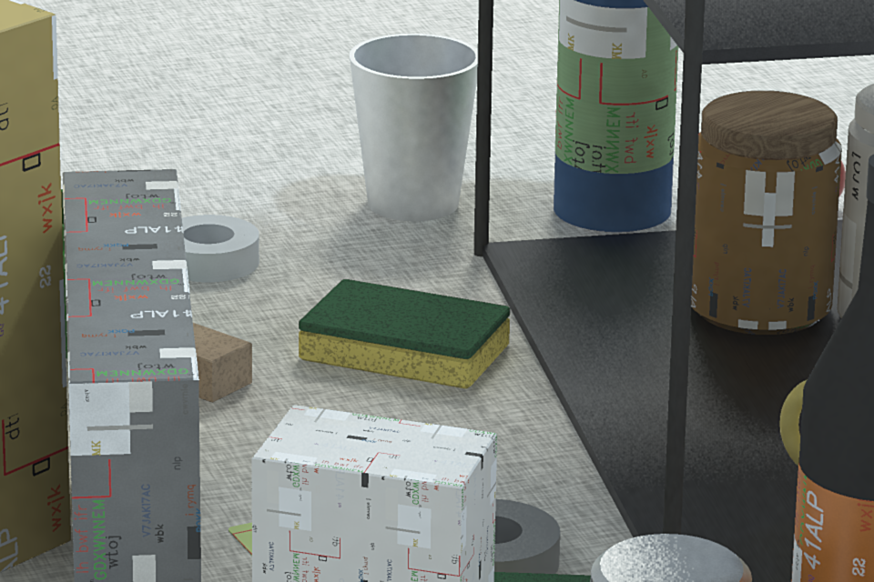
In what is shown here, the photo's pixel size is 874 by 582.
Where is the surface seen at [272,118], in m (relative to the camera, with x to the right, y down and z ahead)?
(-0.112, -0.118, 2.543)

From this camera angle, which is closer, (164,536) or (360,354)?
(164,536)

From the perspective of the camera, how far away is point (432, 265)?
7.589 ft

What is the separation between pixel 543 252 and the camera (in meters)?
2.317

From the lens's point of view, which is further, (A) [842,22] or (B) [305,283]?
(B) [305,283]

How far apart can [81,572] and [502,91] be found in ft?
2.978

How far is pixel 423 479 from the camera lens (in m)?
1.679

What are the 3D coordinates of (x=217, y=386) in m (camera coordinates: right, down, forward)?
(-0.125, 0.055, 2.126)

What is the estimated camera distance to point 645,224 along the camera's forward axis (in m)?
2.371

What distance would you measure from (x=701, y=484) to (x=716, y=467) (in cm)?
2.2

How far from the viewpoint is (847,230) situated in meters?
2.193

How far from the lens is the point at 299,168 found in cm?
245.9

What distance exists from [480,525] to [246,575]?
25.5 centimetres

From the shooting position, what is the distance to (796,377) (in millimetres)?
2152

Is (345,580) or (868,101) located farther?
(868,101)

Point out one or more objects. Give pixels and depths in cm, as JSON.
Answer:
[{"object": "cup", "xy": [413, 121], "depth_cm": 234.2}]

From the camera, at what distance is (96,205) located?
1.915m

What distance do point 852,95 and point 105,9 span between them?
557mm
